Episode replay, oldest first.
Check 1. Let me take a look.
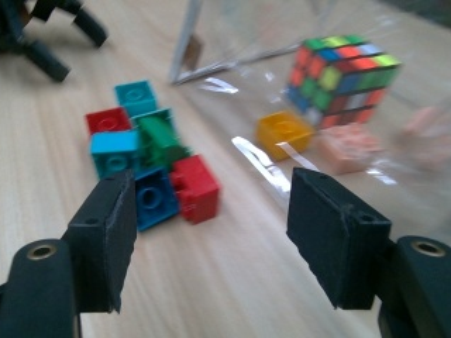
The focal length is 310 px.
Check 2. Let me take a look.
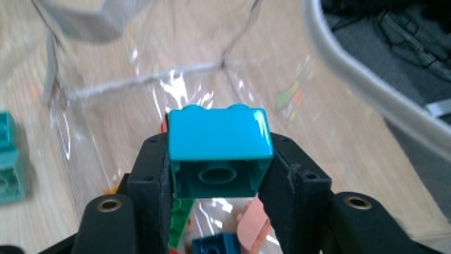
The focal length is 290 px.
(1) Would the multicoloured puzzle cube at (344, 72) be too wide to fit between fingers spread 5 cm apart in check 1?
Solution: Yes.
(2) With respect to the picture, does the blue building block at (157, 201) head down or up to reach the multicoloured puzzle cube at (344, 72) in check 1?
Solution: Up.
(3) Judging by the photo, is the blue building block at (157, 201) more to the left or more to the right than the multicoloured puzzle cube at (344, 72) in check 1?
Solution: Left.
